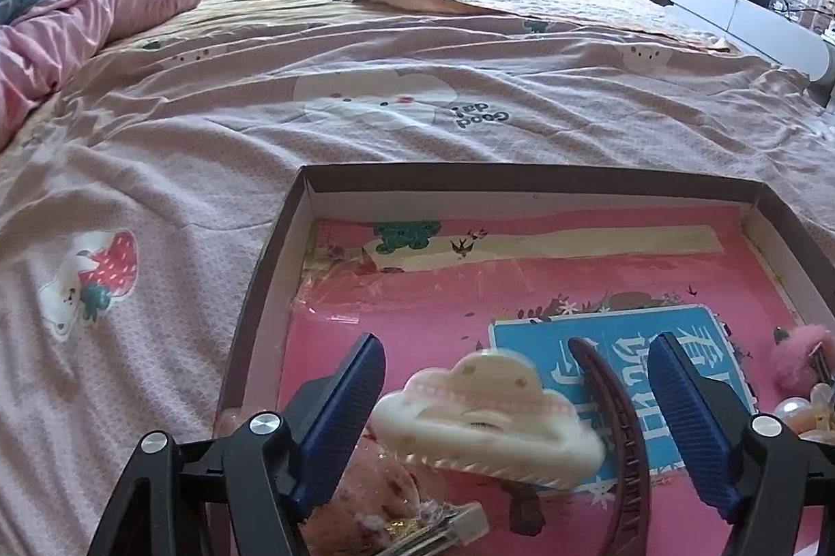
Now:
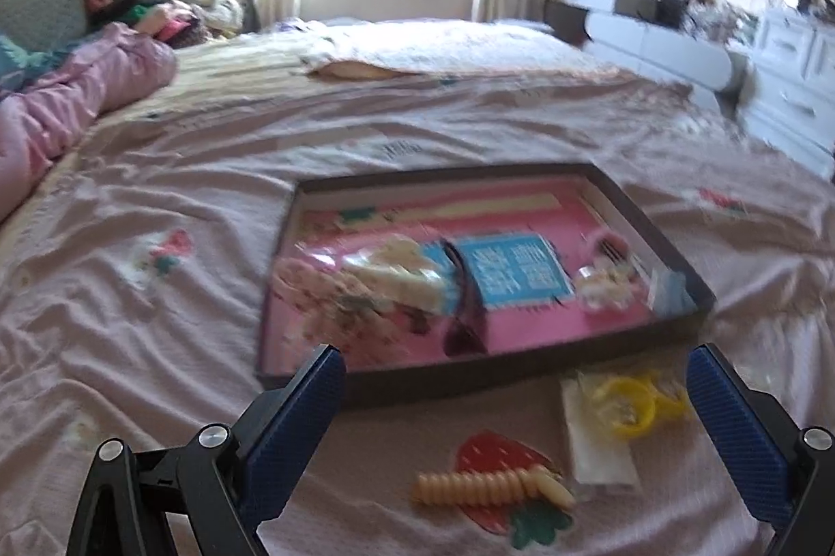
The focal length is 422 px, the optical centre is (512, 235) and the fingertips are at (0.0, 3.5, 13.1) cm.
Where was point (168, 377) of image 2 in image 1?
[82, 536]
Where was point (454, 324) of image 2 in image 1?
[597, 522]
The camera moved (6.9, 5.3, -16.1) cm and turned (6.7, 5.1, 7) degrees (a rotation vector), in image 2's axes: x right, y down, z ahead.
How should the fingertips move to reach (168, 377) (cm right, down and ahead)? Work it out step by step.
In image 1: (82, 536)
Lens distortion: too large to triangulate
Depth ≈ 19.1 cm
Right of the camera ≈ -22.1 cm
Down from the camera ≈ 9.2 cm
Offset = (right, down, depth) − fingertips = (-22.1, 9.2, 19.1) − (0.0, 3.5, 13.1) = (-22.1, 5.7, 6.0) cm
Is that point where the fingertips would close? no
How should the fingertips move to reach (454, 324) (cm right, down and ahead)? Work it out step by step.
In image 1: (597, 522)
Lens distortion: too large to triangulate
Depth ≈ 25.1 cm
Right of the camera = (x − centre x) × depth / focal length = (454 − 512) × 25.1 / 422 = -3.4 cm
Down from the camera = (y − centre y) × depth / focal length = (324 − 235) × 25.1 / 422 = 5.3 cm
Offset = (right, down, depth) − fingertips = (-3.4, 5.3, 25.1) − (0.0, 3.5, 13.1) = (-3.4, 1.8, 12.0) cm
Is that point where the fingertips would close? no
